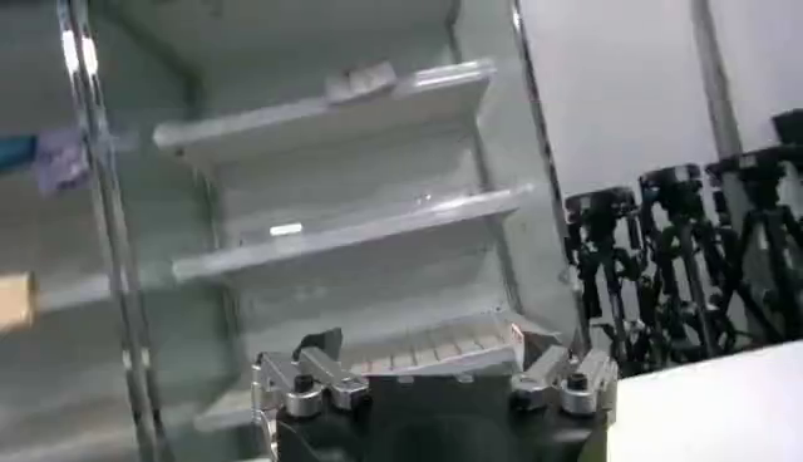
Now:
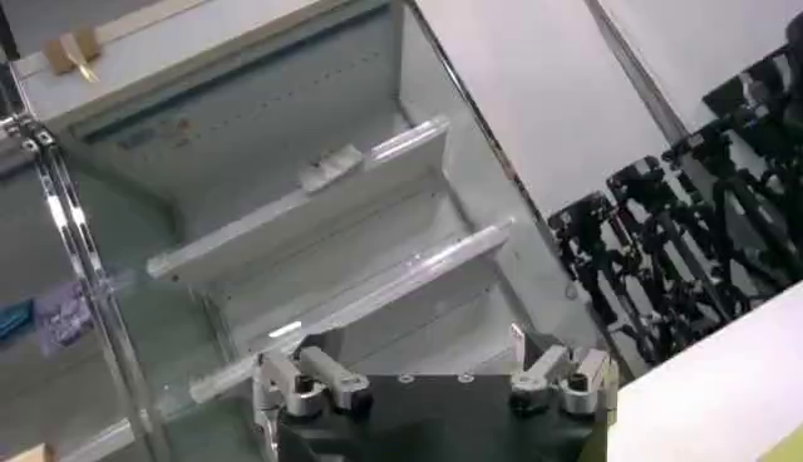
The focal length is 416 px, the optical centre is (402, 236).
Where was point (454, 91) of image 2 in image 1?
[512, 34]
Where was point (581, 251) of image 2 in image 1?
[589, 241]
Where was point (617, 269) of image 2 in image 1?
[619, 269]
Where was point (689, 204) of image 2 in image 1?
[715, 224]
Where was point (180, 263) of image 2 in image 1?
[187, 138]
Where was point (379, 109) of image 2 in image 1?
[430, 34]
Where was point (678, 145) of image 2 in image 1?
[727, 159]
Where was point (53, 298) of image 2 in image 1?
[57, 138]
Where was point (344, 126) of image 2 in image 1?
[389, 42]
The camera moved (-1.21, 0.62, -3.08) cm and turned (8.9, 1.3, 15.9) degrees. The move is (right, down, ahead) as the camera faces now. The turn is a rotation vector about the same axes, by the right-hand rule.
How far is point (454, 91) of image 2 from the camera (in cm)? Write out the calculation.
Match in image 1: (512, 34)
Lens distortion: small
Without the rotation = (512, 34) rotated by (-8.9, -1.3, -15.9) degrees = (449, 90)
Disparity in x = 449 - 454 = -5 px, too small to triangulate
Depth by eye ≈ 104.3 cm
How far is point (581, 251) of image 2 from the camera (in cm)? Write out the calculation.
Match in image 1: (589, 241)
Lens distortion: small
Without the rotation = (589, 241) rotated by (-8.9, -1.3, -15.9) degrees = (582, 255)
Disparity in y = 255 - 251 = 4 px, too small to triangulate
Depth by eye ≈ 127.5 cm
